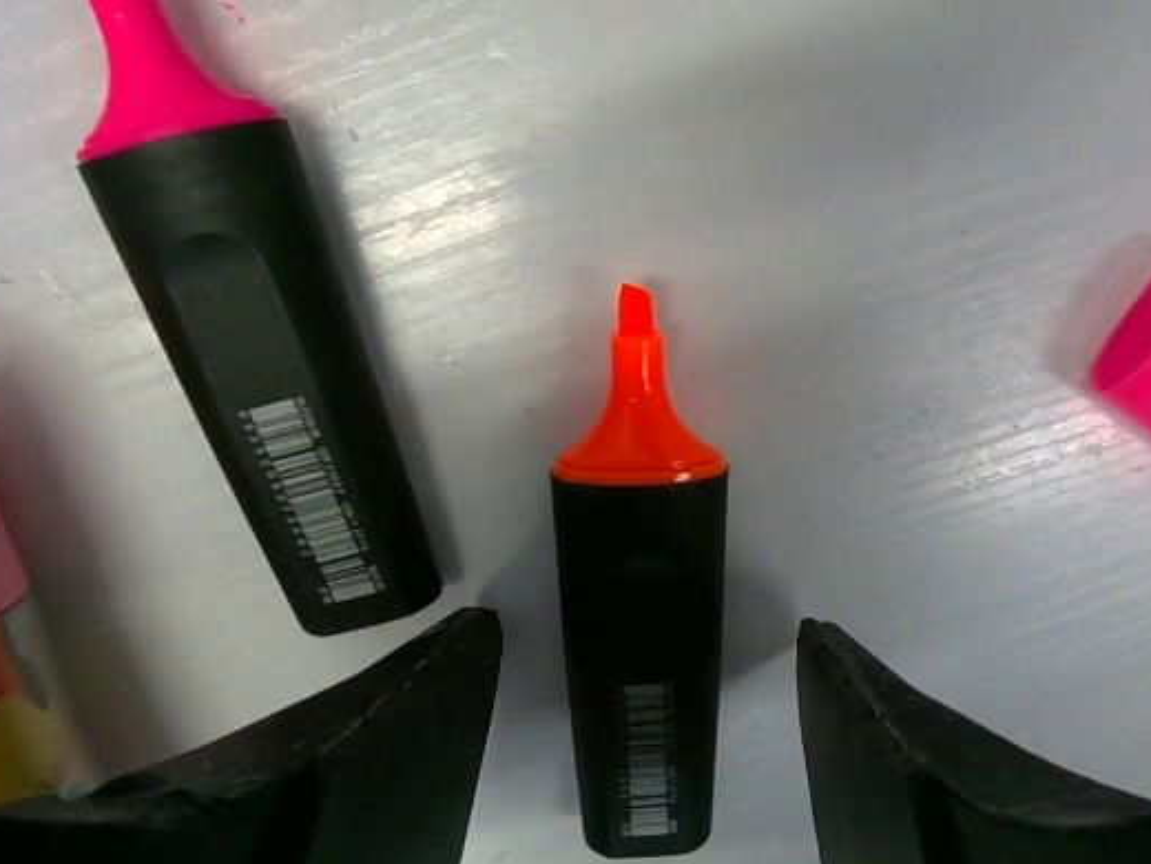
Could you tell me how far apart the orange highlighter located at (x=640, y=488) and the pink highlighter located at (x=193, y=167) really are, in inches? ~2.8 in
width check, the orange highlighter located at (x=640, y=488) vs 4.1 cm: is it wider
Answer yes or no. No.
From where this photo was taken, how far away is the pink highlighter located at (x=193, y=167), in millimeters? Roughly 110 mm from the viewpoint.
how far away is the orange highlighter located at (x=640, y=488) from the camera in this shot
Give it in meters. It's 0.129 m away.
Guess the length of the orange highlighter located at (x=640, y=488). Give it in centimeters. 9.7 cm.
